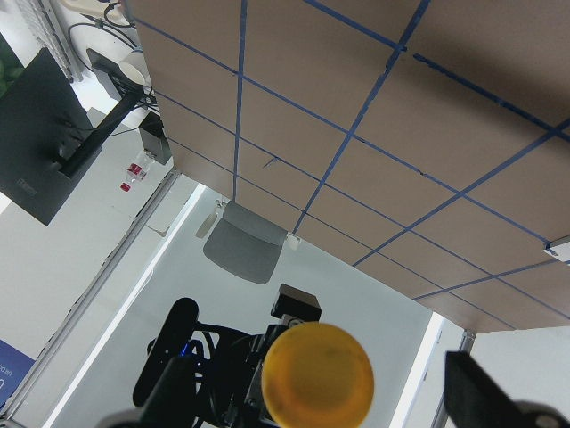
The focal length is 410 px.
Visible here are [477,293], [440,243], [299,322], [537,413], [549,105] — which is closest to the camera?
[537,413]

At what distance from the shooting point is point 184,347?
1.078 feet

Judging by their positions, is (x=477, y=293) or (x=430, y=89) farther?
(x=477, y=293)

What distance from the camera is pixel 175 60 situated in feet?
2.849

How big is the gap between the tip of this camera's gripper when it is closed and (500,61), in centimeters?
49.7

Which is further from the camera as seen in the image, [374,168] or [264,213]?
[264,213]

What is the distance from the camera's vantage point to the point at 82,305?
1413mm

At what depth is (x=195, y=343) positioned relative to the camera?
333mm

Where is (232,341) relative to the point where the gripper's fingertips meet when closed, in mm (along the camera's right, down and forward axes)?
(-53, 39, 153)

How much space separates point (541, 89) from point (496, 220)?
0.346 m

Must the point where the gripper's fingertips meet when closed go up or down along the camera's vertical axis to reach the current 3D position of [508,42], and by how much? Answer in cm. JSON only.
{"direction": "up", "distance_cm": 25.9}

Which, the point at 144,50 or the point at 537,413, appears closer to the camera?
the point at 537,413

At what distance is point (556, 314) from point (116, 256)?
133.3cm

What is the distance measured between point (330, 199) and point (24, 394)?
1196mm

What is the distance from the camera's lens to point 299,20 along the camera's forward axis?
0.611m

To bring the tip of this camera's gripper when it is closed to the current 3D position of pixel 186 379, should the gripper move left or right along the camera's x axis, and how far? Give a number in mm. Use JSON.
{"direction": "left", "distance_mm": 44}

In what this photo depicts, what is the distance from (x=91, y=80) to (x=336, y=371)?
1.423 m

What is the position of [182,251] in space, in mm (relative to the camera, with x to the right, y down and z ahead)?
(-605, 218, 2394)

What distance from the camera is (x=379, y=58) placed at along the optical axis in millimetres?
599

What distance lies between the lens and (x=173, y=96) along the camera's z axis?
1013mm

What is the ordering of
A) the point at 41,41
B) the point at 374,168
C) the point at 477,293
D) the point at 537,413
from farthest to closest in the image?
the point at 41,41, the point at 477,293, the point at 374,168, the point at 537,413

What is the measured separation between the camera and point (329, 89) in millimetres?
713

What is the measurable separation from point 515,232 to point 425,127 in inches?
12.17

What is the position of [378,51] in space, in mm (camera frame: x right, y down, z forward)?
(130, -232, 590)

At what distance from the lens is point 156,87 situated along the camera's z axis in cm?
101.7

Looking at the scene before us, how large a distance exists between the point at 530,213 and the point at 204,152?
0.855 meters

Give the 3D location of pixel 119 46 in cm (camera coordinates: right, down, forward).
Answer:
(-43.0, -43.1, 106.6)
